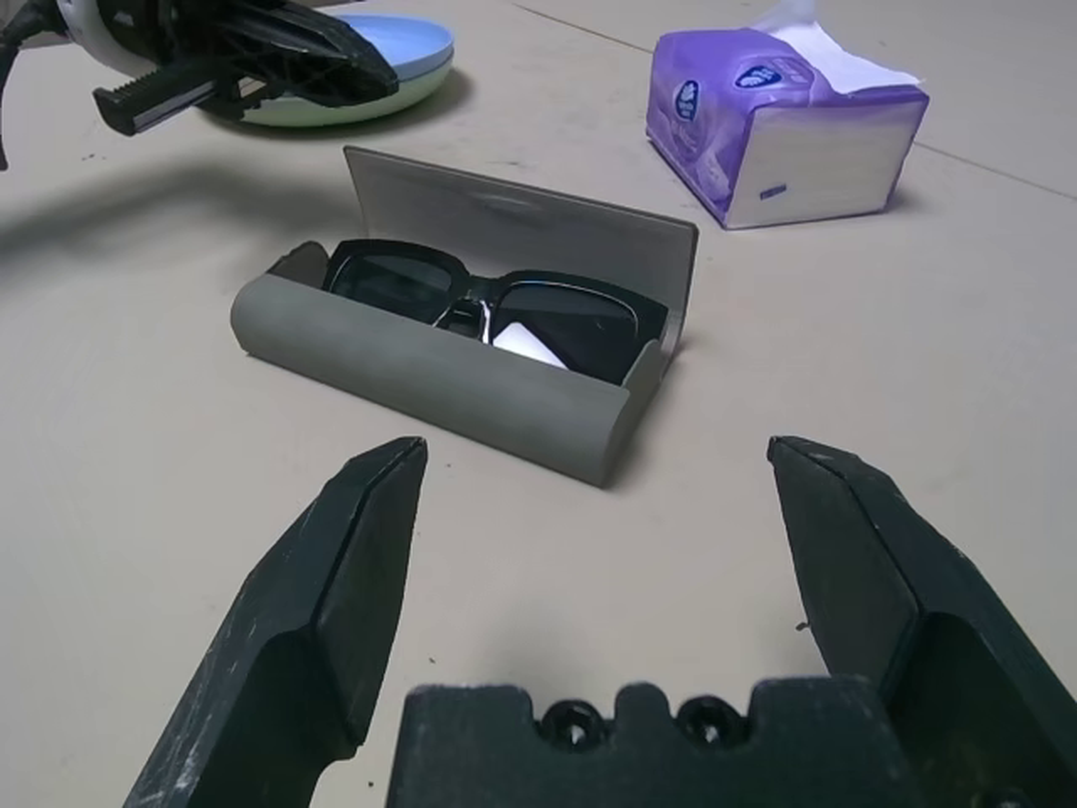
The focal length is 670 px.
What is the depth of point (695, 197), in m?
0.358
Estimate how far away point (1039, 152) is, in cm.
40.9
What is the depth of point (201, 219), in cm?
33.1
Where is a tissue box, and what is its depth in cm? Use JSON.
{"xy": [771, 147], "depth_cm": 30.7}
